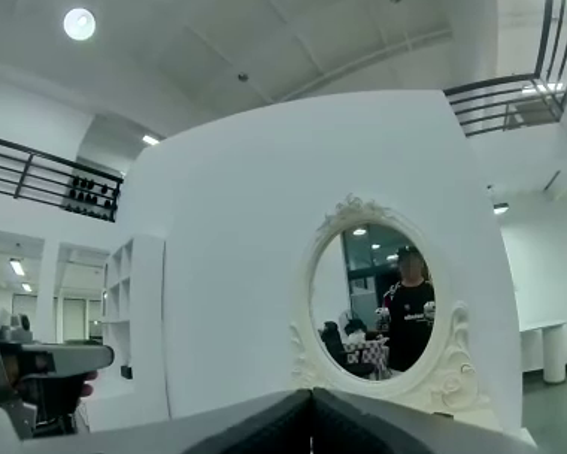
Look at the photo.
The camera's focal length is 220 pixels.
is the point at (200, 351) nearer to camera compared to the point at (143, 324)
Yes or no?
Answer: Yes
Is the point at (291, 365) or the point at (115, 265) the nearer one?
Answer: Out of the point at (291, 365) and the point at (115, 265), closest to the camera is the point at (291, 365).
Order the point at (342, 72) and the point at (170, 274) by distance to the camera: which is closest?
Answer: Between the point at (342, 72) and the point at (170, 274), the one more in the foreground is the point at (170, 274).
